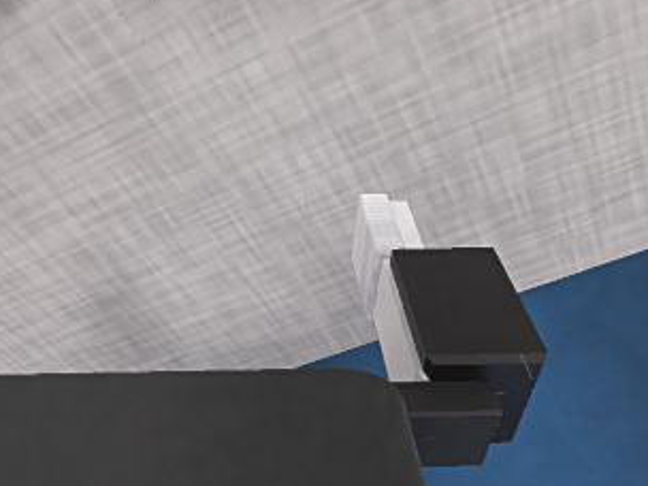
What's the depth to pixel <393, 58> in inches? -> That's 7.8 in.
Which is more close to camera, pixel <239, 92> or pixel <148, 237>? -> Going with pixel <239, 92>.
Give an estimate of the distance between pixel <148, 237> and pixel <393, 58>. Measure in inches. -> Looks like 4.5 in.
Estimate the depth separation of pixel <495, 480> relative to pixel <305, 3>. Measure in inches. -> Close to 13.5 in.
Estimate the distance that separates pixel <239, 92> and pixel <495, 480>. Measure in inches. -> My estimate is 16.6 in.
I need to know: is pixel <254, 252> over 4 in from the camera? True or false? -> True
From where this photo was taken, how far away is pixel <593, 256> in inches? -> 11.1 in from the camera.
How long would a straight line from pixel <593, 256> to pixel <254, 252> be in inches? -> Around 5.6 in.
